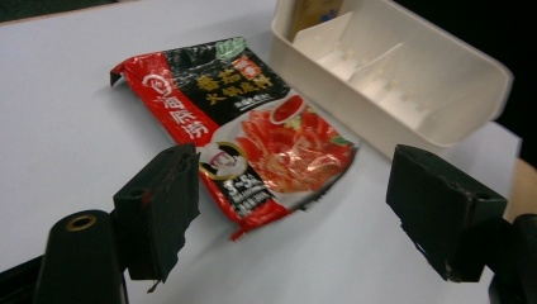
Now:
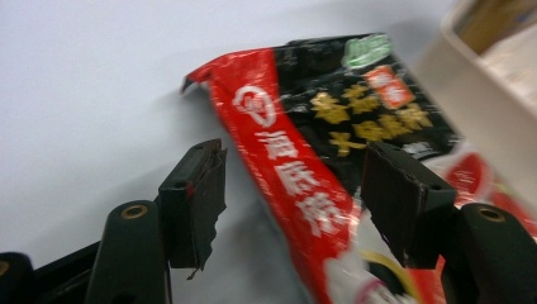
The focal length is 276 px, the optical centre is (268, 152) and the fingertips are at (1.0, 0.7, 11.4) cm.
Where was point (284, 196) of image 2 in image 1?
[174, 124]
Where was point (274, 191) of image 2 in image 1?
[168, 122]
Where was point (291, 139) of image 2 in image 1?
[180, 100]
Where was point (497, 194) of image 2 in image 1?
[304, 113]
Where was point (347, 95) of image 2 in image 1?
[220, 75]
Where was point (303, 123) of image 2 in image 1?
[188, 91]
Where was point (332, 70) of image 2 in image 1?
[208, 61]
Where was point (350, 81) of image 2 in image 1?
[221, 67]
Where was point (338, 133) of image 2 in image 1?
[210, 94]
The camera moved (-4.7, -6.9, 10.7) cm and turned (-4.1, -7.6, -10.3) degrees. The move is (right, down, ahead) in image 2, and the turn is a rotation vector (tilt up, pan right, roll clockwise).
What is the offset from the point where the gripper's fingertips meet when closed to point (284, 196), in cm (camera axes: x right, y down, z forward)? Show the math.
Match in image 1: (174, 124)
Lens distortion: small
Corrected for the turn = (174, 124) rotated by (4.1, 7.6, 10.3) degrees = (220, 92)
Parallax in y = 92 − 196 = -104 px
Pixels from centre = 92 − 152 = -60 px
Depth = (focal length × move down − pixels from centre × move ahead) / parallax = (276 × (-6.9) − (-60) × 10.7) / (-104) = (-1904.4 − (-642)) / (-104) = -1262.4 / (-104) = 12.1 cm
Right of the camera = (x − centre x) × depth / focal length = (284 − 268) × 12.1 / 276 = 0.7 cm
Down from the camera = (y − centre y) × depth / focal length = (196 − 152) × 12.1 / 276 = 1.9 cm
Offset = (right, down, depth) − fingertips = (0.7, 1.9, 12.1) − (1.0, 0.7, 11.4) = (-0.3, 1.2, 0.7) cm
Would the fingertips close on that exact spot? maybe
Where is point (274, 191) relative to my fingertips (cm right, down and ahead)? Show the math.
Match in image 1: (168, 122)
Lens distortion: small
Corrected for the turn = (168, 122) rotated by (4.1, 7.6, 10.3) degrees = (215, 90)
Parallax in y = 90 − 191 = -101 px
Pixels from centre = 90 − 152 = -62 px
Depth = (focal length × move down − pixels from centre × move ahead) / parallax = (276 × (-6.9) − (-62) × 10.7) / (-101) = (-1904.4 − (-663.4)) / (-101) = -1241 / (-101) = 12.3 cm
Right of the camera = (x − centre x) × depth / focal length = (274 − 268) × 12.3 / 276 = 0.3 cm
Down from the camera = (y − centre y) × depth / focal length = (191 − 152) × 12.3 / 276 = 1.7 cm
Offset = (right, down, depth) − fingertips = (0.3, 1.7, 12.3) − (1.0, 0.7, 11.4) = (-0.7, 1.0, 0.9) cm
Would the fingertips close on that exact spot? maybe
